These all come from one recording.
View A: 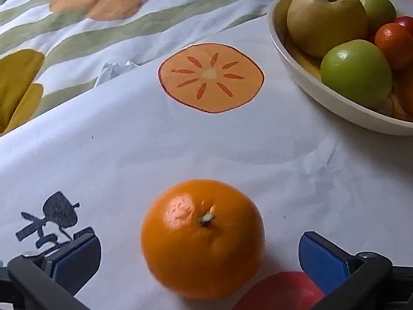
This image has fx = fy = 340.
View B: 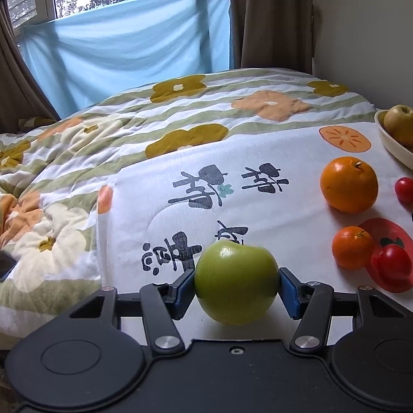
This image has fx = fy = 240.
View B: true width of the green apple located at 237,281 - 5cm
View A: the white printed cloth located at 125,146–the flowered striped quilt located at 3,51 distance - 53cm
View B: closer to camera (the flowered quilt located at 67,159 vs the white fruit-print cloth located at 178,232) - the white fruit-print cloth
